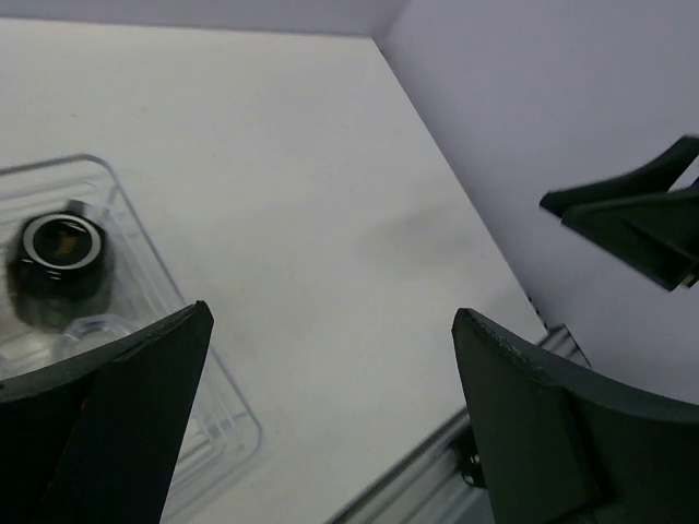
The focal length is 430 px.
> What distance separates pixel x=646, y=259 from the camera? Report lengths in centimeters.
Approximately 28.1 cm.
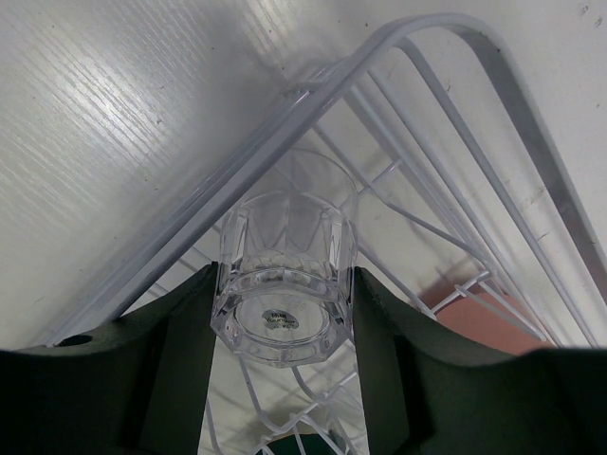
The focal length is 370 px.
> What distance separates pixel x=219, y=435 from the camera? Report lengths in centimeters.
Approximately 30.6 cm.
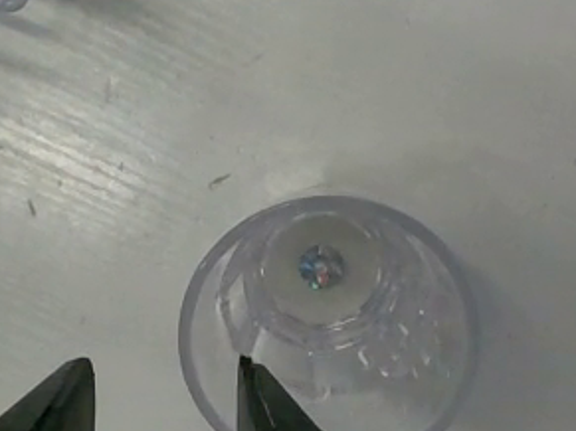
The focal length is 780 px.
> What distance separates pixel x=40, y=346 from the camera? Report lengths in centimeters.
Approximately 24.4 cm.
